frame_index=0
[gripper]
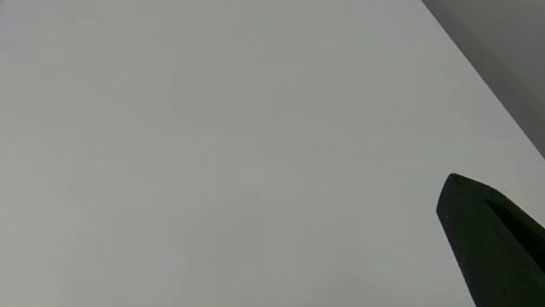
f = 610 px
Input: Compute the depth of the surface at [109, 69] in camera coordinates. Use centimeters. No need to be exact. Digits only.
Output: 44
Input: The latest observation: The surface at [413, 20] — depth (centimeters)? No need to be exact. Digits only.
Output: 55
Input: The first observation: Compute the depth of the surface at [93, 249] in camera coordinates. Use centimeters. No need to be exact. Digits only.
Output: 30
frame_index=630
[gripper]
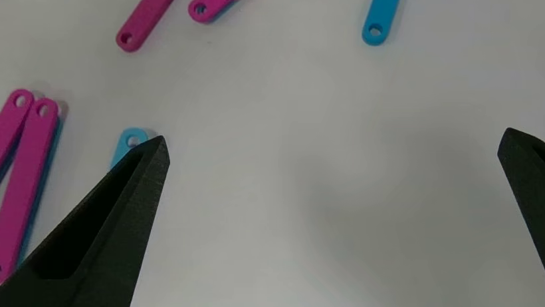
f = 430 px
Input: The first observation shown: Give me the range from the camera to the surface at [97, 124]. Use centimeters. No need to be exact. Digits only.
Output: 39
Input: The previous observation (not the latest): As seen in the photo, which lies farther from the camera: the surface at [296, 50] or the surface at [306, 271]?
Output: surface at [296, 50]
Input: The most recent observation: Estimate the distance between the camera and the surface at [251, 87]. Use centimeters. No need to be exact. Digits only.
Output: 31
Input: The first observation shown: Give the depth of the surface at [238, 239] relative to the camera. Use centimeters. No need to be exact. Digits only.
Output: 31
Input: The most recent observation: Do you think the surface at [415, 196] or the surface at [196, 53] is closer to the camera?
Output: surface at [415, 196]
